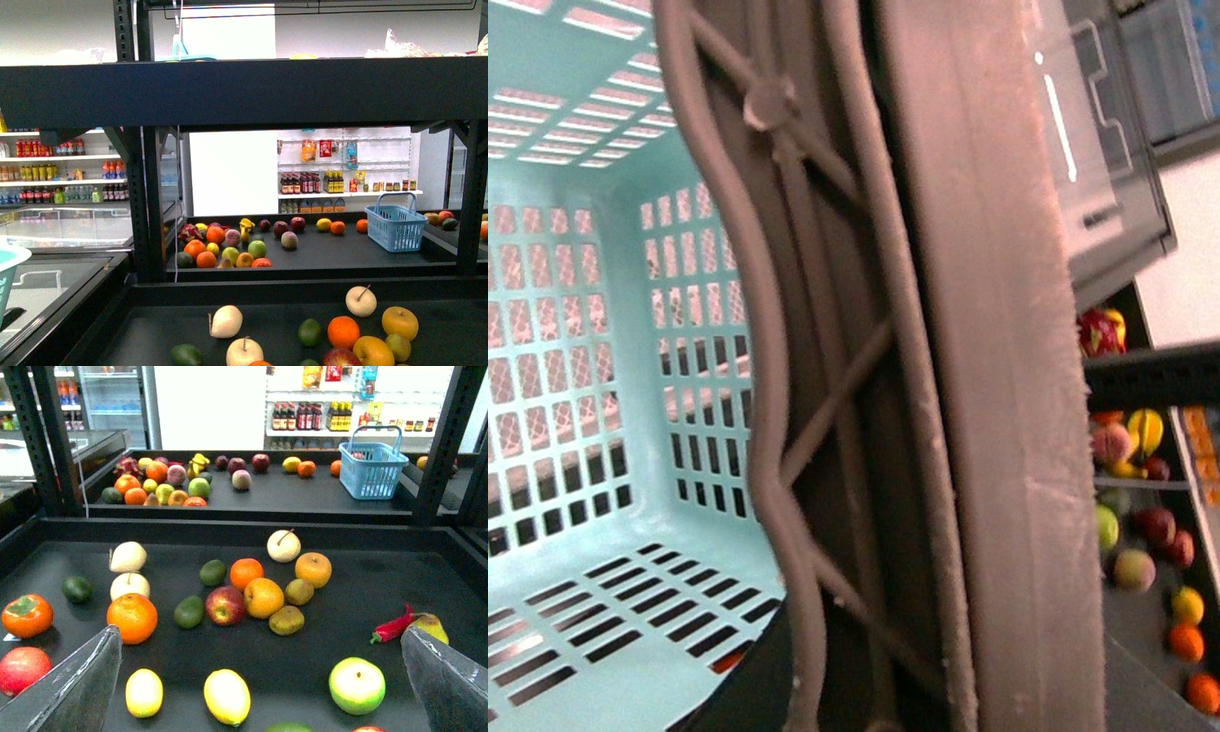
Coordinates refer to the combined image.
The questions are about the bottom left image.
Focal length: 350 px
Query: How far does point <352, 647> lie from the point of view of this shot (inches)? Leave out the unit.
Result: 26.3
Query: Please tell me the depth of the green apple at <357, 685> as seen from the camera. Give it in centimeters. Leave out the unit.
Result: 52.3
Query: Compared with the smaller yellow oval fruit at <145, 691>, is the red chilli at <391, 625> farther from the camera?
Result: yes
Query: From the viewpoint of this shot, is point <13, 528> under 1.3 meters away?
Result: yes
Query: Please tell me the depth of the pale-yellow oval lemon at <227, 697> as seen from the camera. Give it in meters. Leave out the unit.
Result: 0.512
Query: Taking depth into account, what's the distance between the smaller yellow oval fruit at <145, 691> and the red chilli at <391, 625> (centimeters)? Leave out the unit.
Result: 48.1
